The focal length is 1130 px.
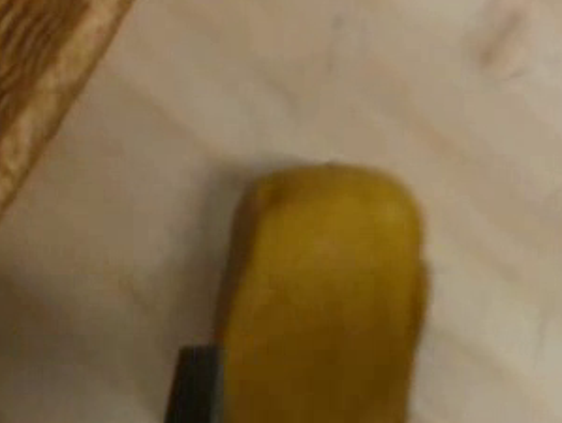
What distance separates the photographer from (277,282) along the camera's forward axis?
274mm

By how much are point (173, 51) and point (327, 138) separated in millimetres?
52

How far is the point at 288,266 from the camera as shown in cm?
27.6

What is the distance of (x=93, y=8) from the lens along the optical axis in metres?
0.251

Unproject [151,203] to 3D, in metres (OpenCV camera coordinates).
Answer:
(-0.037, -0.002, 0.323)

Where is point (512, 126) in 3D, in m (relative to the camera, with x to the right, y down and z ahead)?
(0.070, -0.026, 0.347)

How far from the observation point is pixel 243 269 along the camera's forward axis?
0.909 feet

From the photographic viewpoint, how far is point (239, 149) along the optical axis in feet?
1.087

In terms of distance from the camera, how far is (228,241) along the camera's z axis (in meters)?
0.324

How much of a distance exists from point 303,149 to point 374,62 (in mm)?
36

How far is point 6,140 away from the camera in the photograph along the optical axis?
0.244 meters

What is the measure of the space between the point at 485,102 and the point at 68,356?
0.146m

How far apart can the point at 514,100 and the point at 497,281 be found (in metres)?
0.057

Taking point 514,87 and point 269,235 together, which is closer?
point 269,235

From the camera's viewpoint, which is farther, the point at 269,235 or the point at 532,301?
the point at 532,301

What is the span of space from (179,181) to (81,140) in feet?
0.098

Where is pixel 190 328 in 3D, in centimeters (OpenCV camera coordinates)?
(-2.5, 3.3, 31.5)

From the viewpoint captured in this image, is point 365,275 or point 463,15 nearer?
point 365,275

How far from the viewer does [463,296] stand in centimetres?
33.1

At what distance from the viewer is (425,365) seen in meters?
0.324

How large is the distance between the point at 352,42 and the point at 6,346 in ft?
0.445
